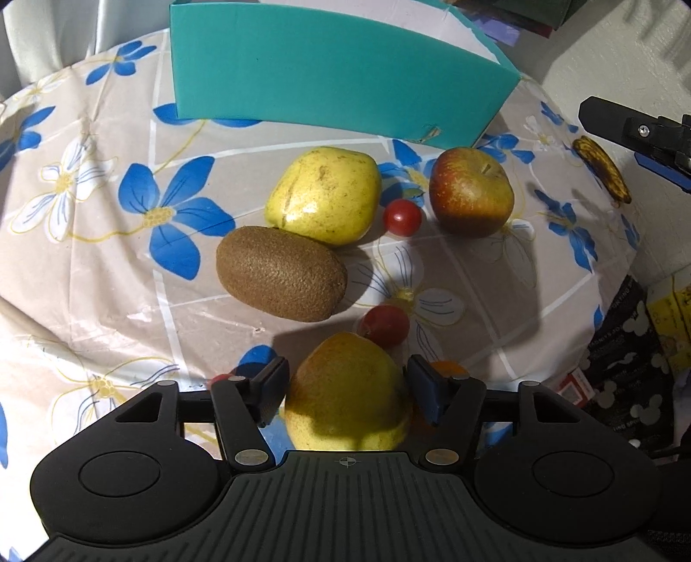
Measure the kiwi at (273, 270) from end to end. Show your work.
Real span ≈ 6.9 cm
Edge pixels: (217, 250), (343, 296)
Apparent span = √((343 − 217)² + (296 − 250)²) = 134 px
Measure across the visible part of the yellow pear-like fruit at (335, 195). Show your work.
Real span ≈ 5.6 cm
Edge pixels: (281, 177), (376, 209)
Apparent span = √((376 − 281)² + (209 − 177)²) = 100 px
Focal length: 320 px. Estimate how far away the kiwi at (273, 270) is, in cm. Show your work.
Depth = focal length × real span / apparent span = 320 × 6.9 / 134 = 16.5 cm
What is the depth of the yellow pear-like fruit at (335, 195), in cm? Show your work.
Depth = focal length × real span / apparent span = 320 × 5.6 / 100 = 17.9 cm
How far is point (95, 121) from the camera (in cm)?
20.5
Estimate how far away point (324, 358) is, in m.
0.128
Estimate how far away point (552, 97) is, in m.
0.501
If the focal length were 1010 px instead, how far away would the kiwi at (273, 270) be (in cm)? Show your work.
Depth = focal length × real span / apparent span = 1010 × 6.9 / 134 = 52.0 cm
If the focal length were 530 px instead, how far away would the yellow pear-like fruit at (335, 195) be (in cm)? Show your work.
Depth = focal length × real span / apparent span = 530 × 5.6 / 100 = 29.7 cm
